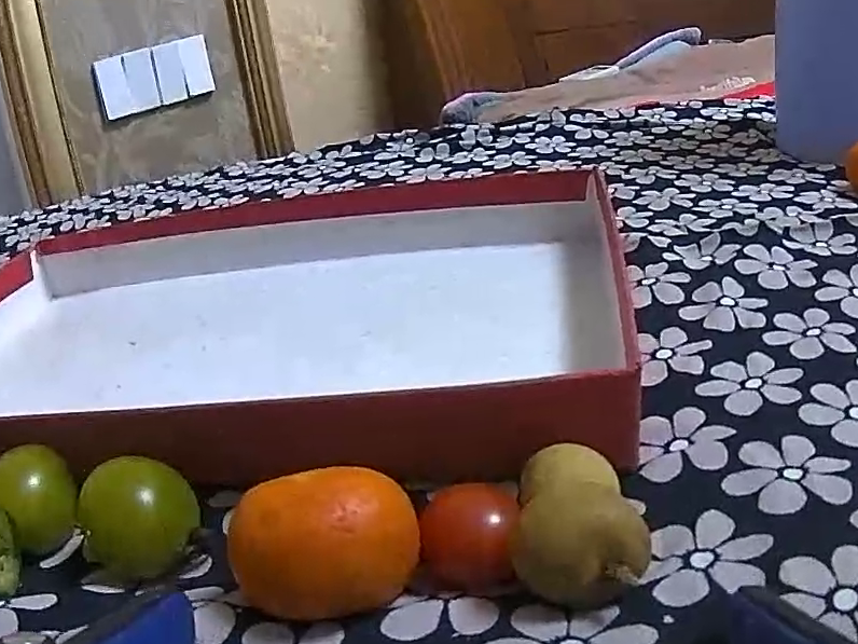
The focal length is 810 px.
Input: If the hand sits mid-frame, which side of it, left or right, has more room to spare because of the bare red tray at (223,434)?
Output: right
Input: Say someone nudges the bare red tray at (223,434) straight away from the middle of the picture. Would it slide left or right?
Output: left
